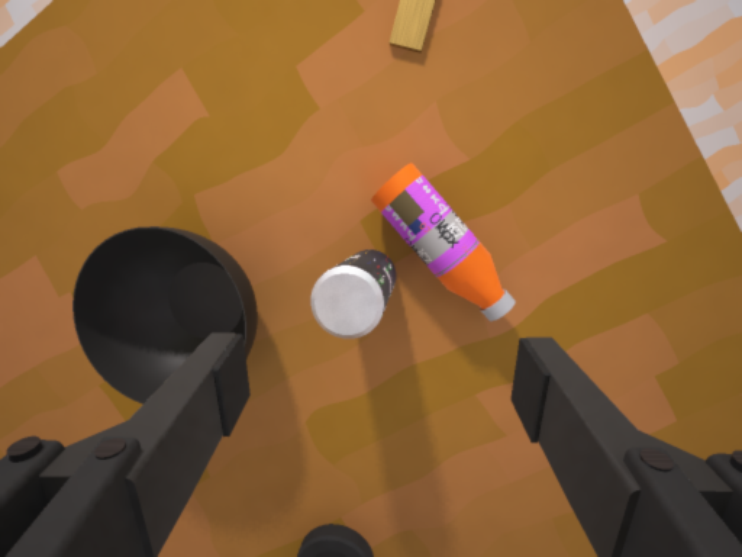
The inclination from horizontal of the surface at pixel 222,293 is 0 deg.
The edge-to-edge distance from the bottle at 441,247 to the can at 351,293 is 2.5cm.
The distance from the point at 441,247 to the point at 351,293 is 10.9cm.
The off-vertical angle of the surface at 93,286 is 8 deg.
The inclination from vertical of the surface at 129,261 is 26 deg.
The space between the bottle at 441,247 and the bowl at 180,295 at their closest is 13.5cm.
